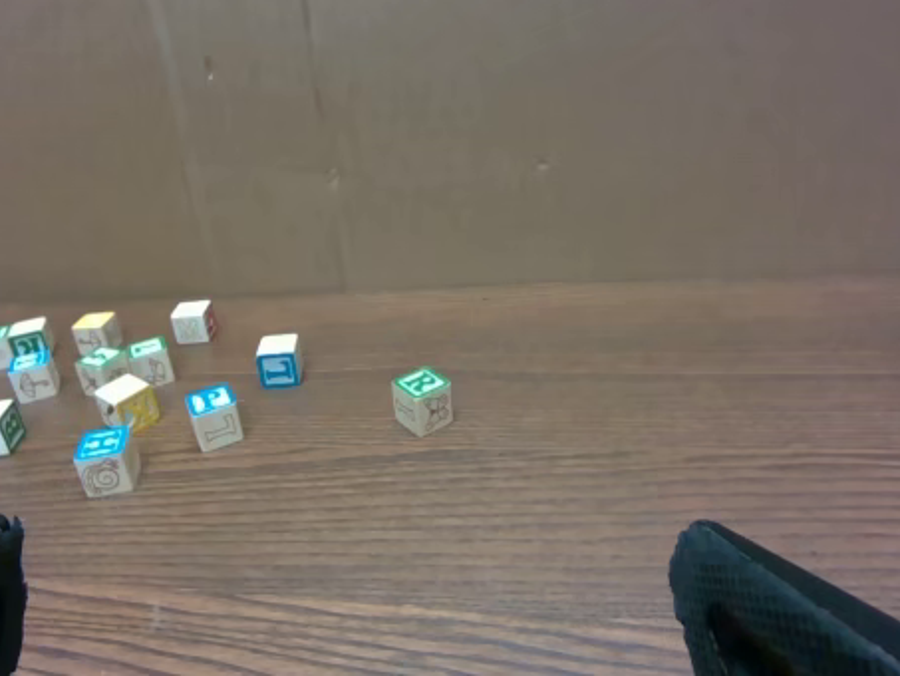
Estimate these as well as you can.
Going straight to the blue-faced cube at pixel <108, 464> from the green-faced cube at pixel <422, 388>, does the wrist move toward the image's left or right side? -> left
If the blue-faced cube at pixel <108, 464> stays put and the green-faced cube at pixel <422, 388> is nudged sideways toward it, is the green-faced cube at pixel <422, 388> nudged left or right? -> left
